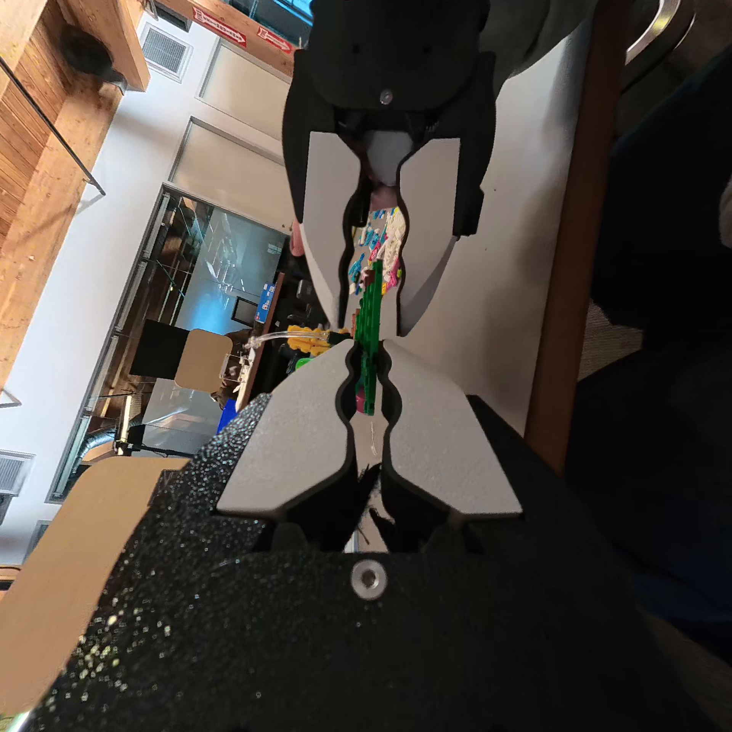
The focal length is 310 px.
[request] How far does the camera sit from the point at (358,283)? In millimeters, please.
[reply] 553 millimeters
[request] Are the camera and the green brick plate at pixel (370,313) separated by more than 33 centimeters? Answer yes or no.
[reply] no
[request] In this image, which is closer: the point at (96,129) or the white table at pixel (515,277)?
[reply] the white table at pixel (515,277)
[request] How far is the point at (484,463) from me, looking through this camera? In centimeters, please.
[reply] 7.4 centimeters
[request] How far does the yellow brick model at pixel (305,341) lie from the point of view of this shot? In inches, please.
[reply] 7.9 inches
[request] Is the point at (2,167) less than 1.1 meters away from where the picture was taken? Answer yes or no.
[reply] no
